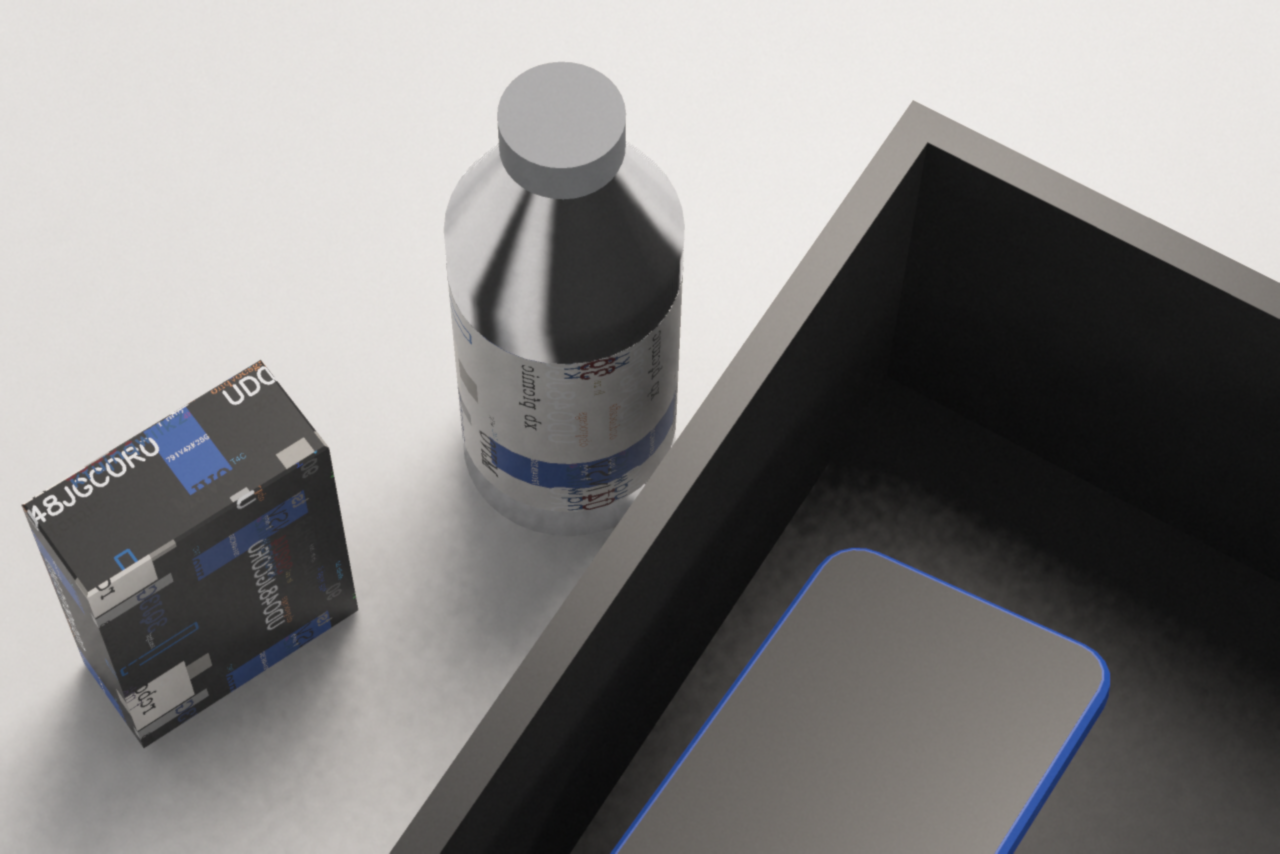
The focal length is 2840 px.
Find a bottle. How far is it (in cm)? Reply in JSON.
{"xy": [565, 306], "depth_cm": 68.4}
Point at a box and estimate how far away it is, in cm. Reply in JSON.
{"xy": [198, 551], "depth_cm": 68.8}
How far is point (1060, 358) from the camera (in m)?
0.749
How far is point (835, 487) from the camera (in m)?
0.790
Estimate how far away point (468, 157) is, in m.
0.845
